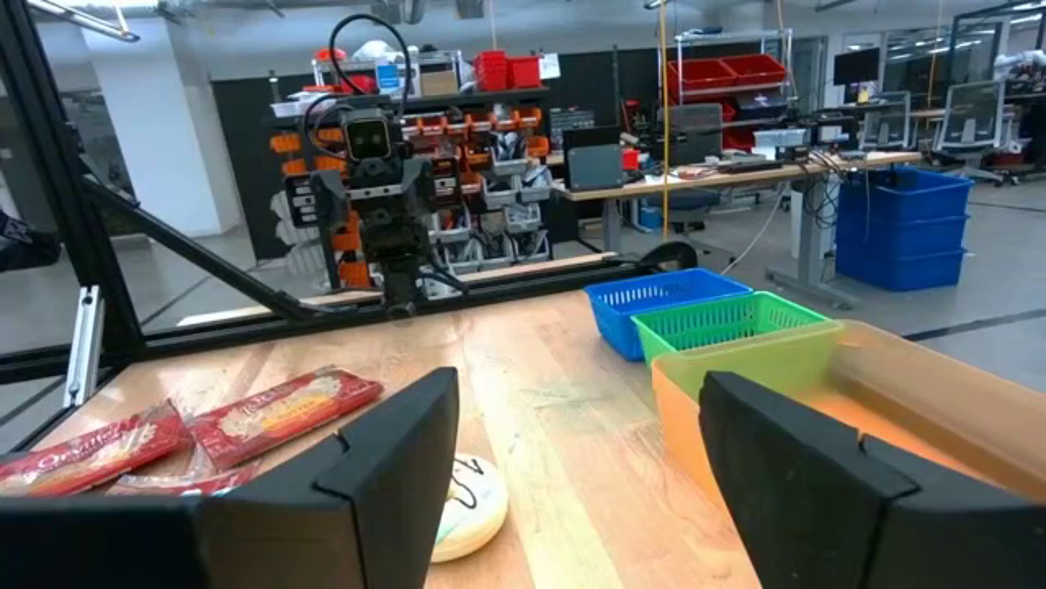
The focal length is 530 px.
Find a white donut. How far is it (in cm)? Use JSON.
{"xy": [466, 498], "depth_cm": 32.8}
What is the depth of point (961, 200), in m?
2.691
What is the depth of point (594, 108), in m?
4.594
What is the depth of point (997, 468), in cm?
32.1
